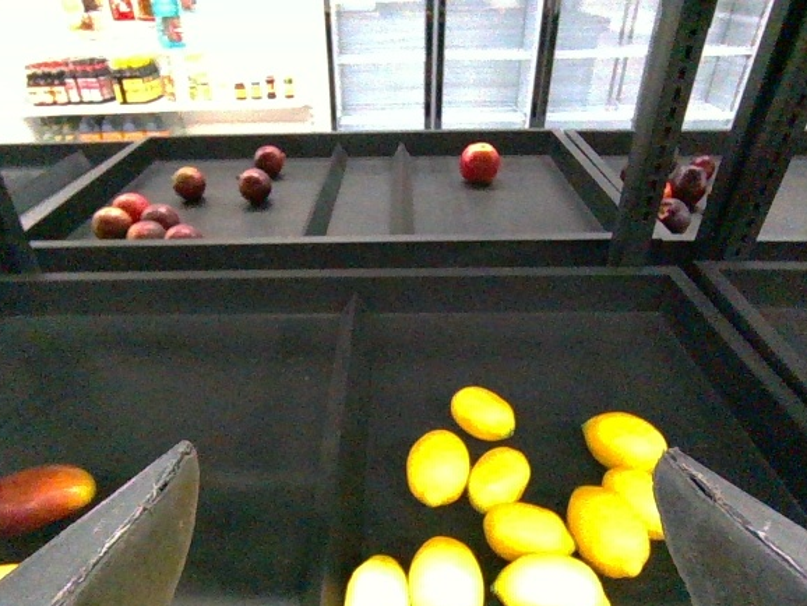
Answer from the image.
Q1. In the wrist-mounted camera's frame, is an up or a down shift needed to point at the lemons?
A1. Down.

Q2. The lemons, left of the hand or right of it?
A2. Right.

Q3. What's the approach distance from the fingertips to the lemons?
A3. 9.0 in.

